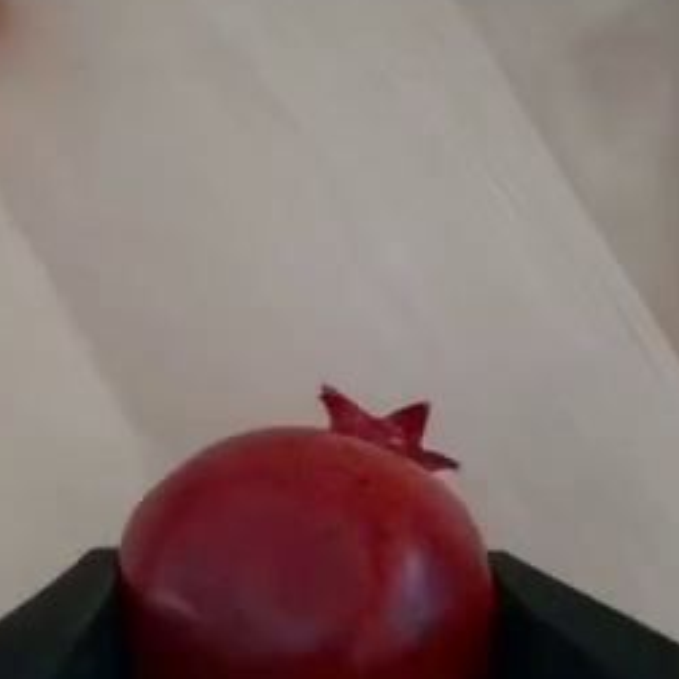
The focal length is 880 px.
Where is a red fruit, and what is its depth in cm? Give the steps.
Position in the image: (303, 553)
Edge pixels: (130, 622), (490, 606)
Apparent size = sqrt((490 - 130)^2 + (622 - 606)^2) = 360 px
Actual size ≈ 3.9 cm
Distance = focal length * actual size / apparent size = 880 * 3.9 / 360 = 9.5 cm
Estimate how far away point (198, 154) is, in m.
0.17
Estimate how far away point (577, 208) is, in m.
0.16
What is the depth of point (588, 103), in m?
0.16
